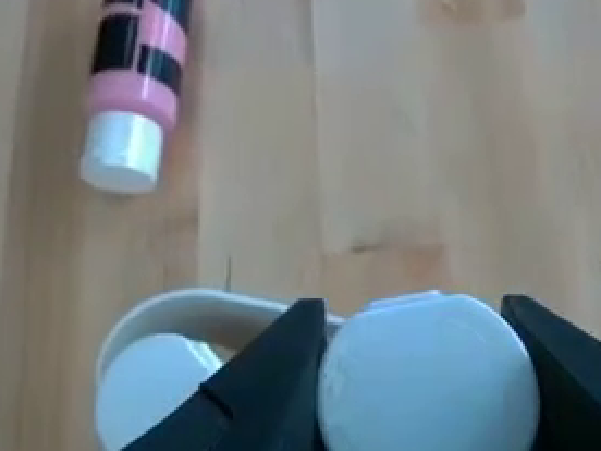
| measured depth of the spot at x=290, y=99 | 28 centimeters |
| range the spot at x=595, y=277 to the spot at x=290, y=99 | 13 centimeters |
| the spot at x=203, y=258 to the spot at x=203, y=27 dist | 10 centimeters |
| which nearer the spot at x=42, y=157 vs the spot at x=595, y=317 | the spot at x=595, y=317 |
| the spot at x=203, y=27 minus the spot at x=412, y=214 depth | 4 centimeters |
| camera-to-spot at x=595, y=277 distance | 24 centimeters |
